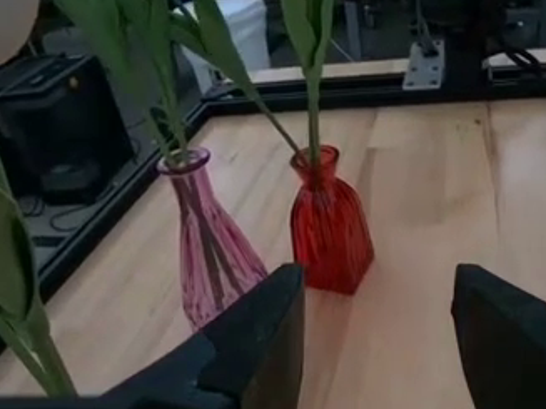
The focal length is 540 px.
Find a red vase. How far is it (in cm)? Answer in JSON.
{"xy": [328, 221], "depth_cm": 41.9}
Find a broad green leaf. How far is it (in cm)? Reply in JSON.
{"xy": [294, 4], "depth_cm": 27.7}
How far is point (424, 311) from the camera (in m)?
0.405
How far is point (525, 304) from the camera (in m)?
0.085
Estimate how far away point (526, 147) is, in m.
0.581
